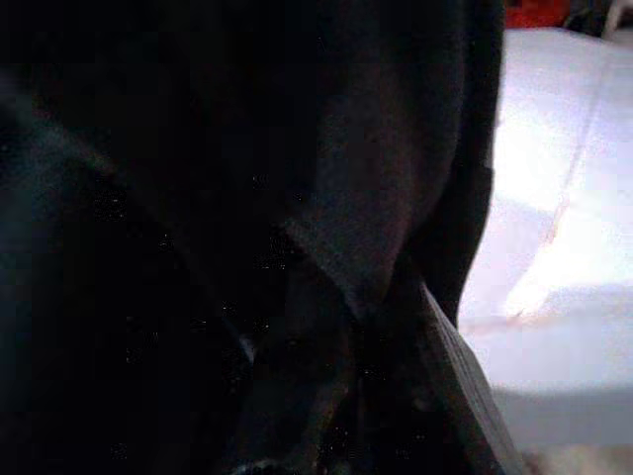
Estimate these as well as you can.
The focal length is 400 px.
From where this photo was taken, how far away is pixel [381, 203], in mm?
About 63 mm.
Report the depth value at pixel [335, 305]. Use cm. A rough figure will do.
6 cm.
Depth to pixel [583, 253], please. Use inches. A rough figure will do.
I'd say 7 in.
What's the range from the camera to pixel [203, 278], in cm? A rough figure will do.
Approximately 7 cm.
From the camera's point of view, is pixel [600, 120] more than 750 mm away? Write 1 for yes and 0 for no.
0
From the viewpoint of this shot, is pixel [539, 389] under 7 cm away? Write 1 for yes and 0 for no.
0
